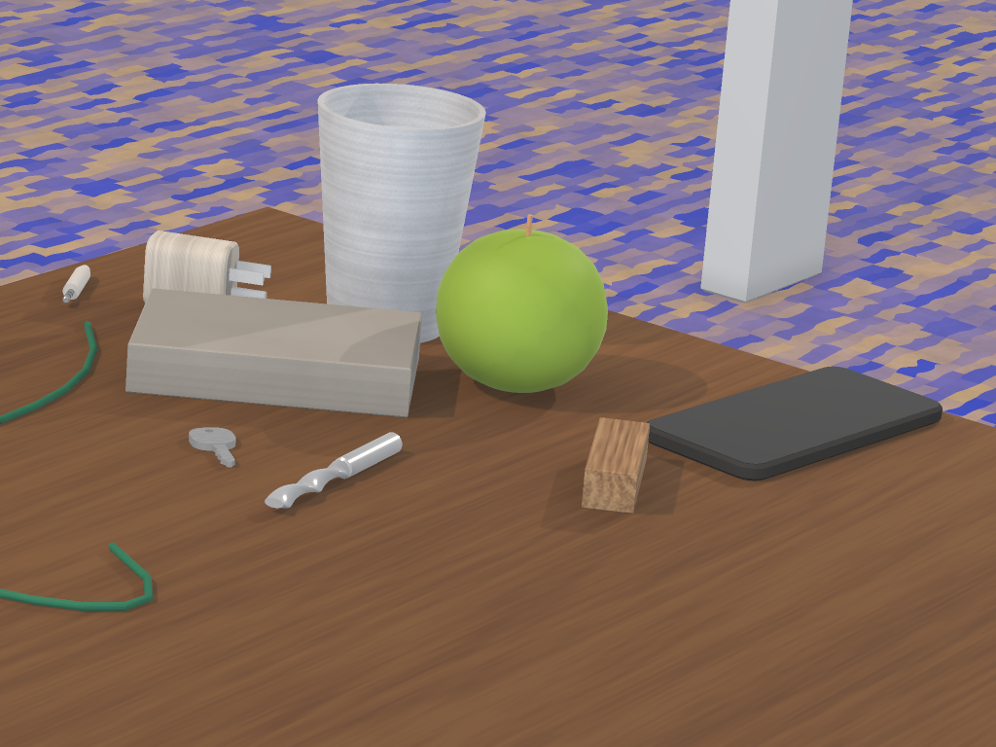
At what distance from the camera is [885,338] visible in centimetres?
450.9

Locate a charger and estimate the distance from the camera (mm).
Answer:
(199, 266), 1881 mm

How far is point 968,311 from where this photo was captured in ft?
15.206

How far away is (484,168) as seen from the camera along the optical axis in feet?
16.583

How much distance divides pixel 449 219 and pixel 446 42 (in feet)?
12.604

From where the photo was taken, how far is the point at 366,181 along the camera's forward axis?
6.036 ft

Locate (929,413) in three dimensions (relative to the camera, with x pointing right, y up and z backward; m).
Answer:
(0.209, -0.020, -1.822)

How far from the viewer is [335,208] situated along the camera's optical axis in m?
1.859

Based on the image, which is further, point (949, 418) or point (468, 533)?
point (949, 418)

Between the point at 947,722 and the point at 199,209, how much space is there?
334.5 cm

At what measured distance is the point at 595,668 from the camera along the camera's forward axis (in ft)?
4.983

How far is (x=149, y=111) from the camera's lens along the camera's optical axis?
518.7 centimetres

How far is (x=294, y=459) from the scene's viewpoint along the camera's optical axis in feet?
5.622

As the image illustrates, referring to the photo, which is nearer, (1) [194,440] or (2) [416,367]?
(1) [194,440]

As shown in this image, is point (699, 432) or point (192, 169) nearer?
point (699, 432)

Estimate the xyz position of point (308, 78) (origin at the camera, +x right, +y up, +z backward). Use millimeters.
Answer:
(-272, 425, -5418)

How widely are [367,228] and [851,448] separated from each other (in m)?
0.264

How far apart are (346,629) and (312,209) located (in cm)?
330.0
